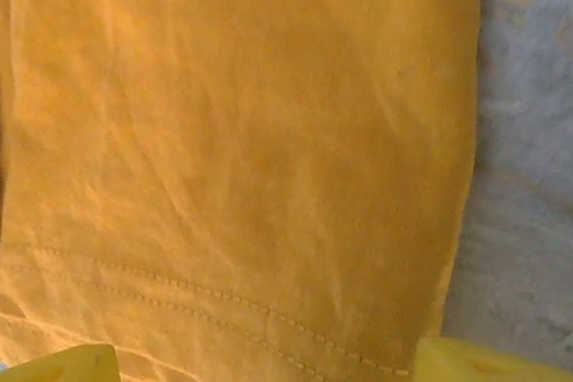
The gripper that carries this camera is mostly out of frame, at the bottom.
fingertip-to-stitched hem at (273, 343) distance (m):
0.023
